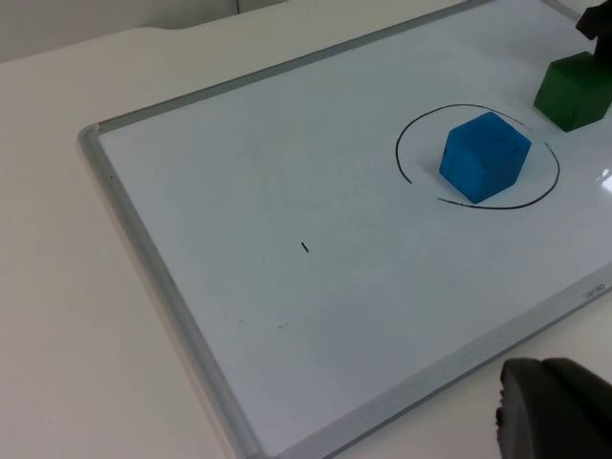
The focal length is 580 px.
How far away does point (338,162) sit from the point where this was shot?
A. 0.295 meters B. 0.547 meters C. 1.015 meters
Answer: B
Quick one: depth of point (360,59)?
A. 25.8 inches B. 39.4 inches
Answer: A
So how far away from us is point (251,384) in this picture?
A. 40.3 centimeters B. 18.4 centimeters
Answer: A
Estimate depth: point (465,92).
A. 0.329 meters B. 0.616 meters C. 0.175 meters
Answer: B
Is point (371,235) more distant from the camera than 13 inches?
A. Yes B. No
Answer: A
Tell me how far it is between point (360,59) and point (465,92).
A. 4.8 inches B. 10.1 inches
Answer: A
